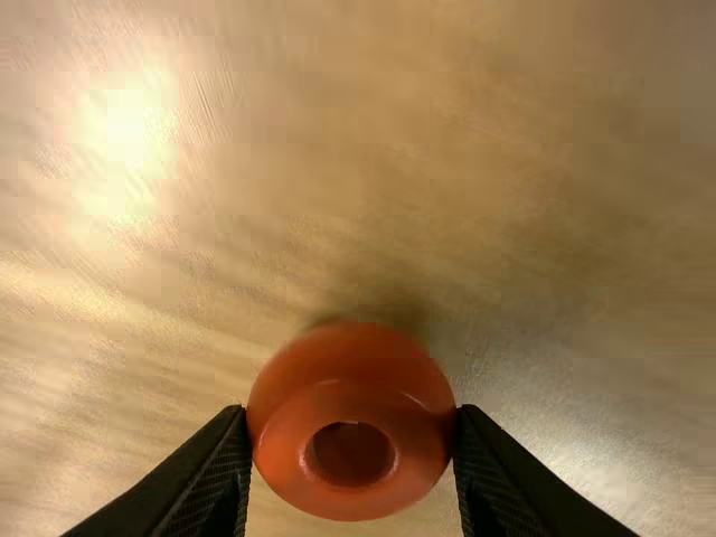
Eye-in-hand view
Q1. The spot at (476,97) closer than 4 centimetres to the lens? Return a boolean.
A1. false

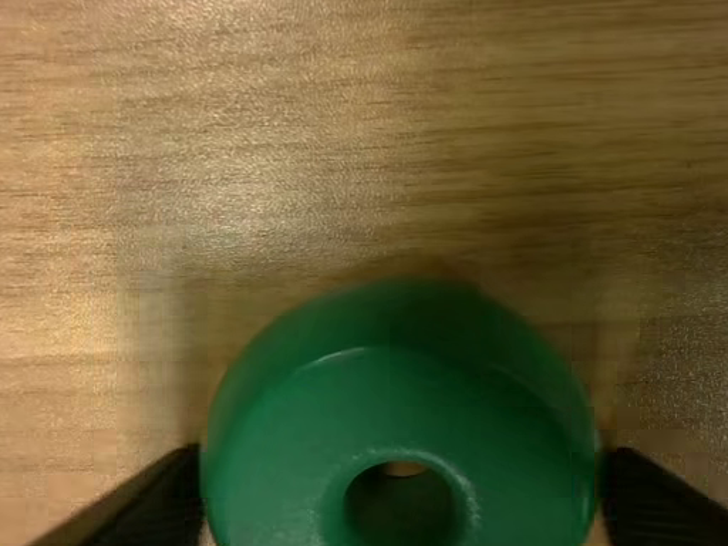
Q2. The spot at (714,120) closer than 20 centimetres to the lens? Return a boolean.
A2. true

